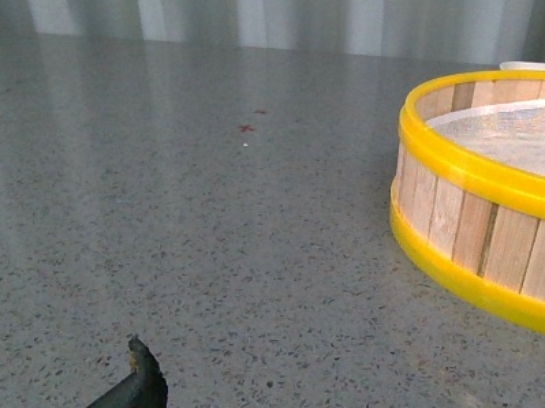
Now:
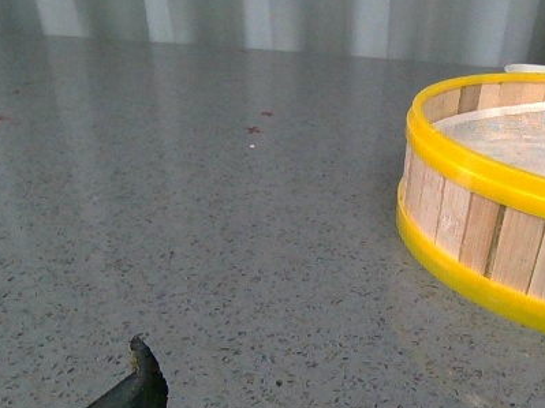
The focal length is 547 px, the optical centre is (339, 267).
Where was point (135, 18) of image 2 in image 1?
[129, 16]
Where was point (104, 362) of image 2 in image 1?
[93, 363]
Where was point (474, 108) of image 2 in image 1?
[468, 106]
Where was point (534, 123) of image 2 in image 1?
[528, 121]
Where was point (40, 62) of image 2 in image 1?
[32, 60]
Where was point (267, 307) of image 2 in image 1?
[258, 307]
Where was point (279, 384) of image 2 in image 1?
[270, 385]
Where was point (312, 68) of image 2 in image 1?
[306, 66]
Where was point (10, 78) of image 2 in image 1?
[1, 77]
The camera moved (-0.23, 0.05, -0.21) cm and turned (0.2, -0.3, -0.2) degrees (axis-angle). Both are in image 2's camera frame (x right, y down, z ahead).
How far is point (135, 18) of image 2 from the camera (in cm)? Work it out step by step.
Same point in image 1: (129, 16)
Lens distortion: small
With the camera's turn undone = (129, 16) rotated by (-0.2, 0.3, 0.2) degrees = (133, 18)
Parallax in x = 133 - 135 = -2 px, too small to triangulate
Depth by eye ~ 76.4 cm
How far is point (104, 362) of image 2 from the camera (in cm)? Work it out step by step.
Same point in image 1: (93, 363)
Lens distortion: small
With the camera's turn undone = (93, 363) rotated by (-0.2, 0.3, 0.2) degrees = (96, 364)
Parallax in x = 96 - 104 = -8 px, too small to triangulate
Depth by eye ~ 21.1 cm
